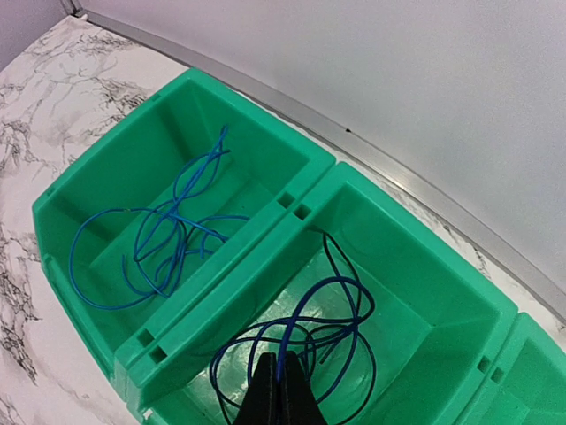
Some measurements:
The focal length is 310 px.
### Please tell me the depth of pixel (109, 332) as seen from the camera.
159 mm

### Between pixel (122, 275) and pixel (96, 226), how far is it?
42 mm

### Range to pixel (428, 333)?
177 mm

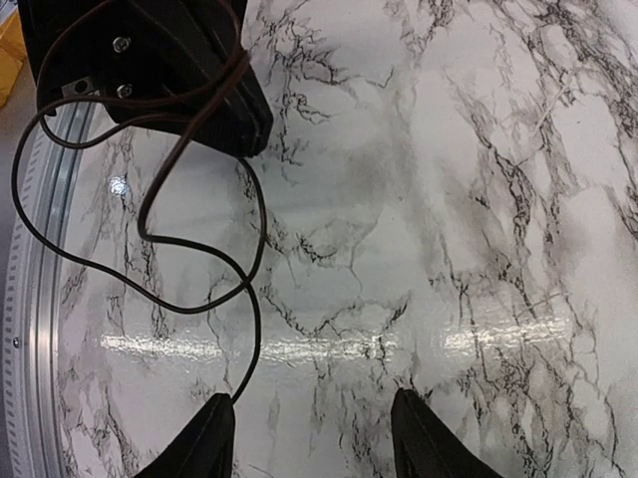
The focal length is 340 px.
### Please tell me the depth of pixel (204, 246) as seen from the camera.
184 mm

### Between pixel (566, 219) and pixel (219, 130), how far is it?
151 mm

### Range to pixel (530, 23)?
157 mm

